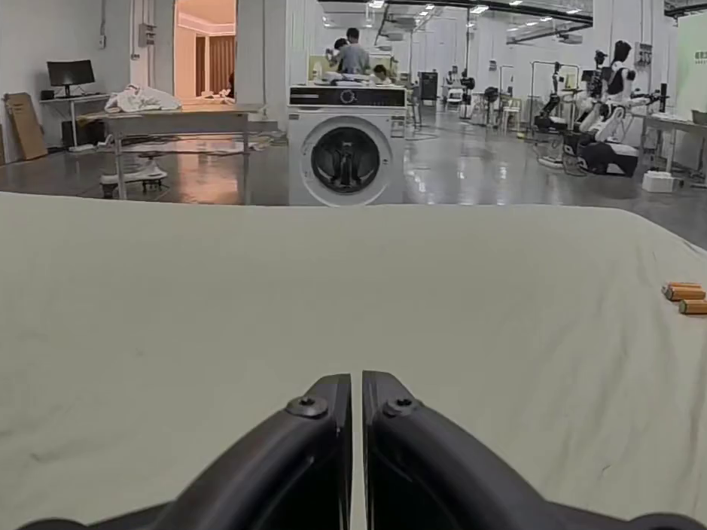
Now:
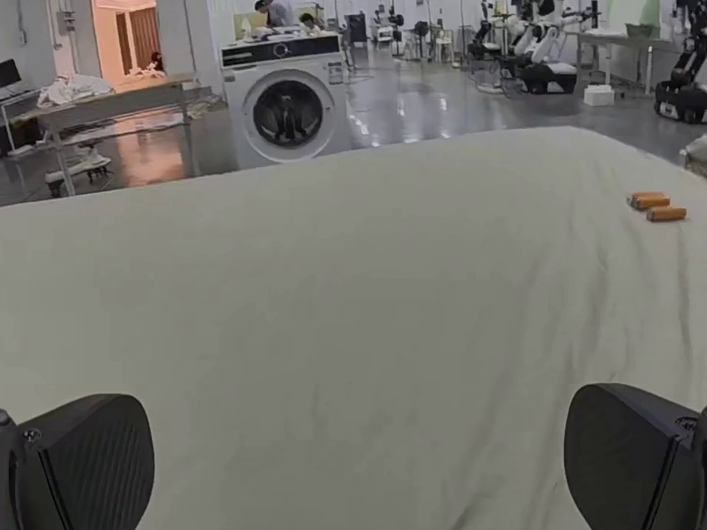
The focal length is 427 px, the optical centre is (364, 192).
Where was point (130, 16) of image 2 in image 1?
[210, 40]
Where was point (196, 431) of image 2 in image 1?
[179, 439]
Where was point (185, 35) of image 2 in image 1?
[260, 67]
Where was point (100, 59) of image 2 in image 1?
[174, 77]
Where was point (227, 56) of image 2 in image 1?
[295, 95]
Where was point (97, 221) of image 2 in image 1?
[138, 228]
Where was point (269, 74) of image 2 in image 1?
[333, 118]
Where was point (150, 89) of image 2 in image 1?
[216, 113]
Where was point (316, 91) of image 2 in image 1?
[376, 142]
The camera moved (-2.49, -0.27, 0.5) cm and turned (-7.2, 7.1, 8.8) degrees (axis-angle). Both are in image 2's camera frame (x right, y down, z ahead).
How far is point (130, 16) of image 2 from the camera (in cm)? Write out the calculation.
Match in image 1: (210, 40)
Lens distortion: too large to triangulate
Depth by eye ≈ 640.8 cm
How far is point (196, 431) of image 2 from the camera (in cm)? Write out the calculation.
Match in image 1: (179, 439)
Lens distortion: too large to triangulate
Depth by eye ≈ 31.8 cm
